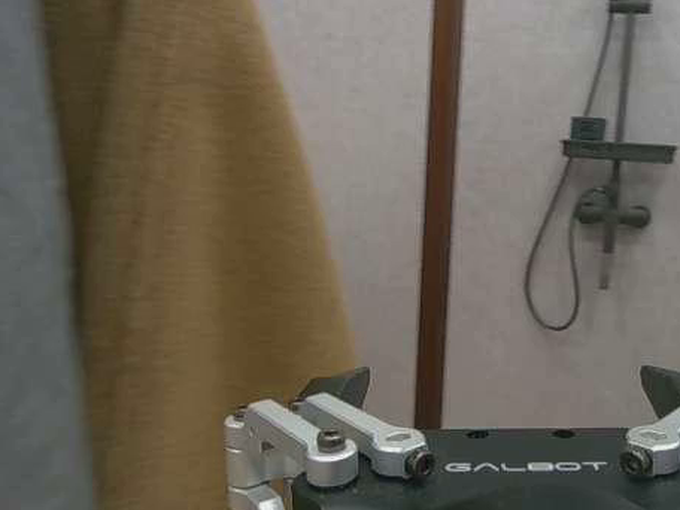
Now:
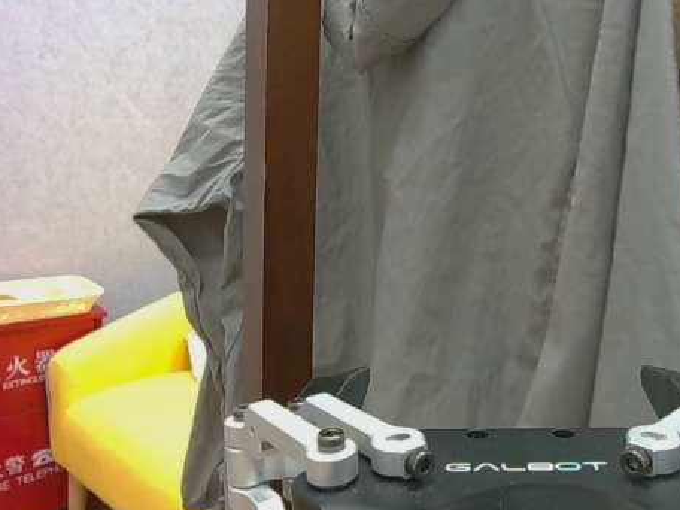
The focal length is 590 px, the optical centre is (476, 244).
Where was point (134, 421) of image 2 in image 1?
out of view
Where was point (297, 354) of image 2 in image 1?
out of view
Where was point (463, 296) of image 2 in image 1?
out of view
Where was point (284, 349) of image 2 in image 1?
out of view
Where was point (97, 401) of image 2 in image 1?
out of view
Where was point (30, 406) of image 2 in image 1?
out of view
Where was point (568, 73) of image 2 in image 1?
out of view
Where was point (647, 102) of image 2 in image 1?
[7, 31]
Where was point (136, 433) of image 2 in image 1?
out of view
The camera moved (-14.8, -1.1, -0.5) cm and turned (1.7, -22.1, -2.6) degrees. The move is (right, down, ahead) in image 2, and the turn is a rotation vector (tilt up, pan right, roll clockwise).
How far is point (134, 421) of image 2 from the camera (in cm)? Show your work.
Match in image 1: out of view, so can't triangulate
Estimated depth ≈ 139.7 cm
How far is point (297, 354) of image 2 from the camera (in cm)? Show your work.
Match in image 1: out of view, so can't triangulate
Estimated depth ≈ 38.6 cm
